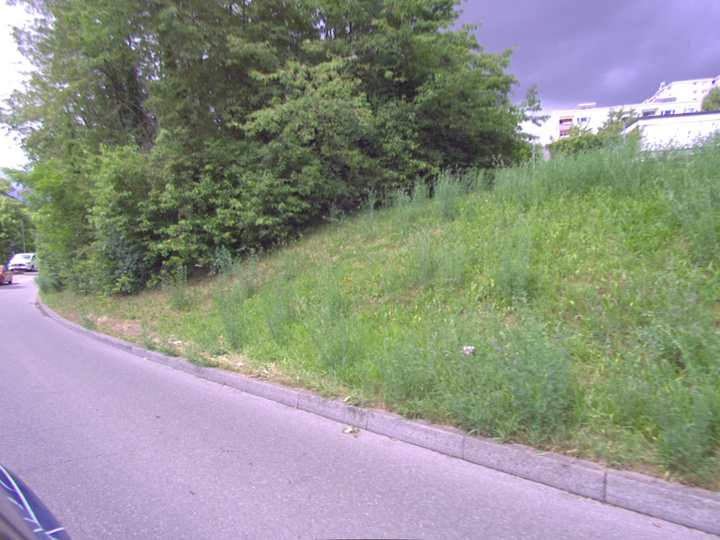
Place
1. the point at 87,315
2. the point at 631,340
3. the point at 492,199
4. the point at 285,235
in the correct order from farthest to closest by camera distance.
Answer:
the point at 87,315 > the point at 285,235 > the point at 492,199 > the point at 631,340

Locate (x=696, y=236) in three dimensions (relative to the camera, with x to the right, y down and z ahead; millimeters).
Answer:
(3805, -369, 4949)

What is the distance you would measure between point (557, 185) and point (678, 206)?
2373 mm

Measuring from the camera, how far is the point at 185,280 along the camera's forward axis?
1171 cm

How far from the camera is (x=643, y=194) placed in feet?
20.5

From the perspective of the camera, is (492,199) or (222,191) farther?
(222,191)

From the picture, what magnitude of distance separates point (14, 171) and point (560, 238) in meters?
17.5

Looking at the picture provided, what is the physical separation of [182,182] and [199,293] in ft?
9.50

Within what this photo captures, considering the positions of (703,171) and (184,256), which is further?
(184,256)

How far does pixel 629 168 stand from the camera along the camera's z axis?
643cm

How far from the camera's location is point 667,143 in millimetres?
6879

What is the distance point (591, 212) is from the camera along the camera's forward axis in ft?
20.9

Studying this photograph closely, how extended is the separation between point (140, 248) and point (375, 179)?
20.6 feet

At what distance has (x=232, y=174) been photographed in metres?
11.2

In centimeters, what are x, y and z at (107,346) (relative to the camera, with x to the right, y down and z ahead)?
(-507, 149, 918)

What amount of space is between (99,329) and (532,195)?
9794 mm

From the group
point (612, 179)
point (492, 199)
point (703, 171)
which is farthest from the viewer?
point (492, 199)

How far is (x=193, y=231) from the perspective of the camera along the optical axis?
38.2 feet

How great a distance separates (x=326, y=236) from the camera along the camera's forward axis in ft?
34.0

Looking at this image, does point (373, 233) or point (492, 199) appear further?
point (373, 233)

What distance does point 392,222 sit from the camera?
9297 mm

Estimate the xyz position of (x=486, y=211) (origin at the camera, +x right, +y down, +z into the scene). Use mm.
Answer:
(2215, -1003, 7813)

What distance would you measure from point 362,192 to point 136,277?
21.5 ft
